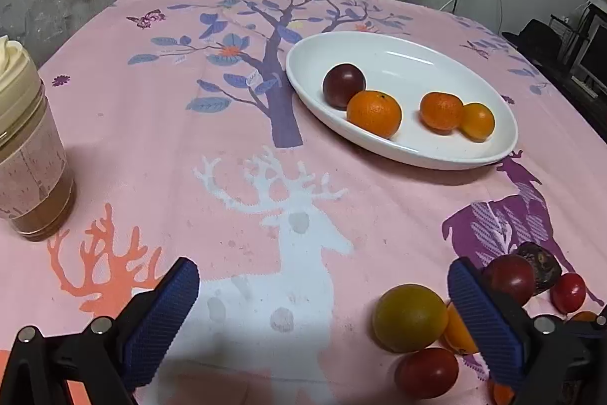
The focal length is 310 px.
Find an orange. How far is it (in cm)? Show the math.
Location: (375, 112)
Edge pixels: (350, 100), (400, 122)
Apparent span = √((400 - 350)² + (122 - 100)²) = 55 px
True span ≈ 4.5 cm
Depth = focal length × true span / apparent span = 310 × 4.5 / 55 = 25.4 cm
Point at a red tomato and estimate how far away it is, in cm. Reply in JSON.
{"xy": [427, 373], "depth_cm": 12.1}
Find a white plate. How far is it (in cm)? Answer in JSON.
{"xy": [402, 69], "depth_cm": 37.3}
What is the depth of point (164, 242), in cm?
16.9
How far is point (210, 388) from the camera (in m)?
0.119
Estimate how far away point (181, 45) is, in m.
0.342
